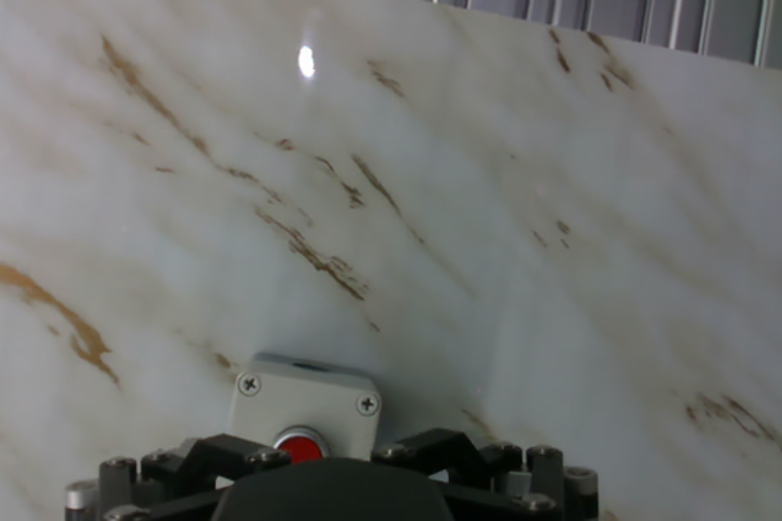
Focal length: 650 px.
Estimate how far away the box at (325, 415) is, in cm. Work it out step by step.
Physical size ~ 7.2 cm
Edges: (231, 399), (377, 425)
Size in the image = sqrt((377 - 231)**2 + (425 - 399)**2) = 148 px
Distance from the camera = focal length * physical size / size in the image = 650 * 7.2 / 148 = 31.6 cm
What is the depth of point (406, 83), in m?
0.415
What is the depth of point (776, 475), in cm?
41.6
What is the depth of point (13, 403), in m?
0.393
